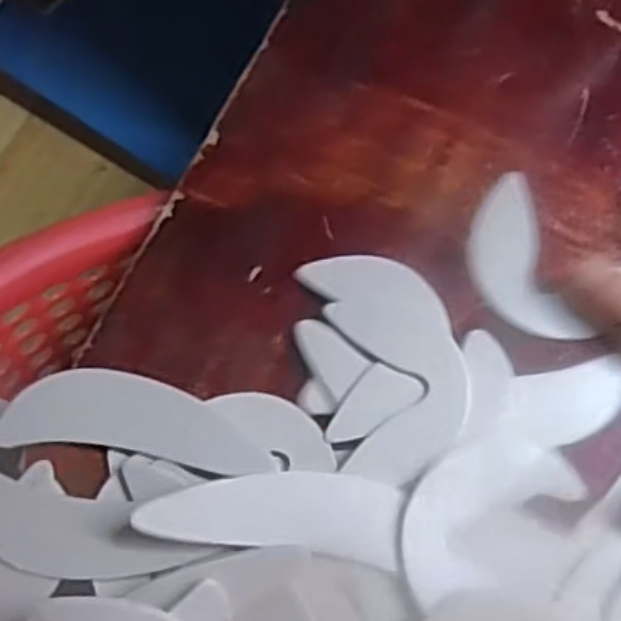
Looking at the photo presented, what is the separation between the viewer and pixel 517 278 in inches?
12.38

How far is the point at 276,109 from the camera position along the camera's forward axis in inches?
13.59

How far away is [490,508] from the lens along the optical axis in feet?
0.930

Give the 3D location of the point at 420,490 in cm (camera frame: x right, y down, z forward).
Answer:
(3.6, 6.0, 28.4)

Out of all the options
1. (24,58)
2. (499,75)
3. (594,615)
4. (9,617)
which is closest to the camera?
(594,615)

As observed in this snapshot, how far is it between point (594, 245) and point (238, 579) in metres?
0.174

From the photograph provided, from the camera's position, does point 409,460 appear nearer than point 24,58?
Yes

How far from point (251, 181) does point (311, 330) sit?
66mm

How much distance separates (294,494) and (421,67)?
6.82 inches

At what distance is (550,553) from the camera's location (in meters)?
0.279

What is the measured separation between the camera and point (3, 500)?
0.996ft

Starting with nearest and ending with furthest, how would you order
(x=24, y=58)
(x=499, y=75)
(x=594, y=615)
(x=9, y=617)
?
(x=594, y=615)
(x=9, y=617)
(x=499, y=75)
(x=24, y=58)

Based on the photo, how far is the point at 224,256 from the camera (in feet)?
1.077

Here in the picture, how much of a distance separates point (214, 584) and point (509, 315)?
13.7cm

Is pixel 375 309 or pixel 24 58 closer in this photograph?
pixel 375 309

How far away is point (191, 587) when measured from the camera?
10.85 inches

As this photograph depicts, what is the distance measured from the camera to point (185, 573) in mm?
276

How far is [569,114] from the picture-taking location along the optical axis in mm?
334

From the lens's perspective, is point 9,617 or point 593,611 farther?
point 9,617

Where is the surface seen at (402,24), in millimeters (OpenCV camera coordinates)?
(37, -112, 350)

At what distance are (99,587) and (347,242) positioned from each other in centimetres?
14.8

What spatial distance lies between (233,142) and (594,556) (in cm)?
20.1

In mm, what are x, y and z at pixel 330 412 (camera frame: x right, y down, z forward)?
(7, 36, 301)
